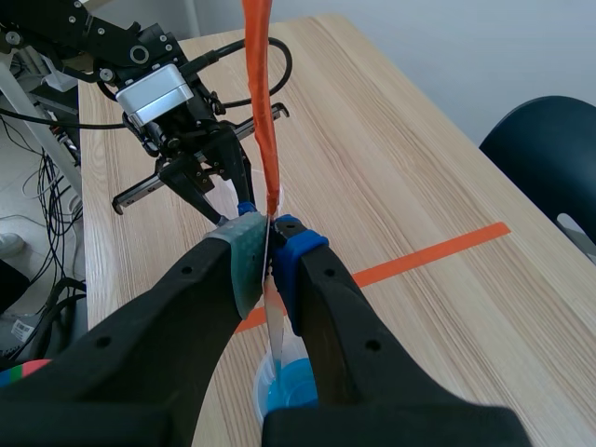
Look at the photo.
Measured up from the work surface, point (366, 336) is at 33.6cm.
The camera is 40.3cm above the work surface.
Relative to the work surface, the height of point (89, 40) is 25.8cm.
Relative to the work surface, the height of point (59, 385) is 34.4cm.
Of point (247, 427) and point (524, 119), point (247, 427) is lower.
